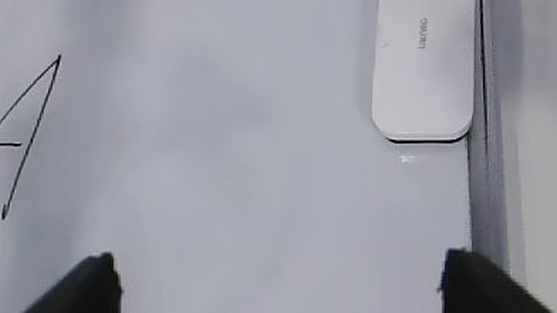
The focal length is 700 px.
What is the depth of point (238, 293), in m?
0.43
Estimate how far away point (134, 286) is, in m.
0.44
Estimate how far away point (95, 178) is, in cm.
48.9
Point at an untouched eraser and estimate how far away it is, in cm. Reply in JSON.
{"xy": [426, 46], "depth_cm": 44.1}
